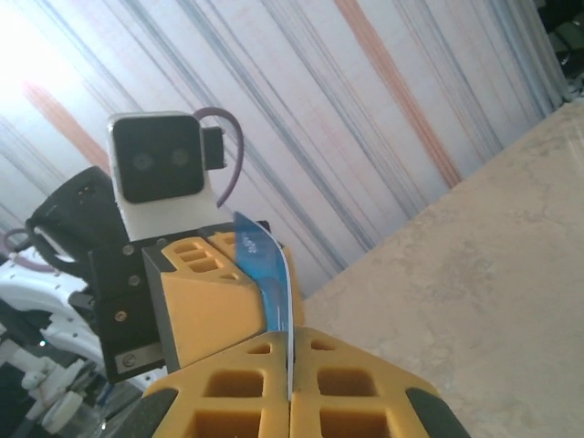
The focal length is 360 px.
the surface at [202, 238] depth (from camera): 0.17 m.
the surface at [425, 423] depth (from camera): 0.05 m.
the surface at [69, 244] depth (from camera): 0.23 m.
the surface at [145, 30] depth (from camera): 0.61 m.
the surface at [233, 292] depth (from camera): 0.12 m.
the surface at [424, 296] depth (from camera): 0.52 m.
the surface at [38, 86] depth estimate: 0.61 m.
